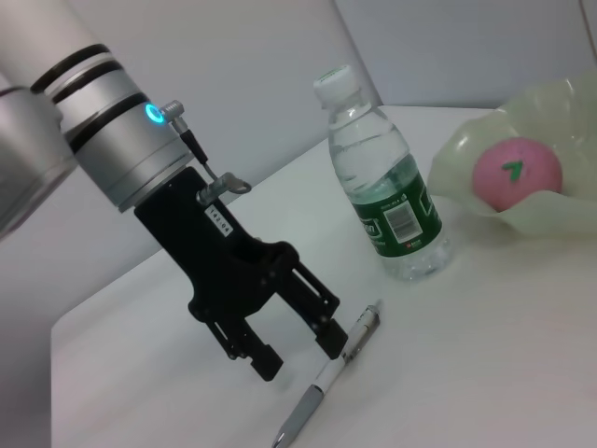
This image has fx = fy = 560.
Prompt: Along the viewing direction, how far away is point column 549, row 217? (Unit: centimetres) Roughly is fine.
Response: Roughly 39 cm.

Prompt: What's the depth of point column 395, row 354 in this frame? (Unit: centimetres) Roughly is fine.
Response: 40 cm, roughly.

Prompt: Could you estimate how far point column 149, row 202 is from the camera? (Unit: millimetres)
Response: 333 mm from the camera.

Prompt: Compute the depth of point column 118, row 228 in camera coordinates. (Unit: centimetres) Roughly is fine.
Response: Roughly 81 cm.

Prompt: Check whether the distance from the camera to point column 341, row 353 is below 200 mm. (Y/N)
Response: N

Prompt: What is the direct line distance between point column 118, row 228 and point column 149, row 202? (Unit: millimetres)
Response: Estimated: 513 mm.

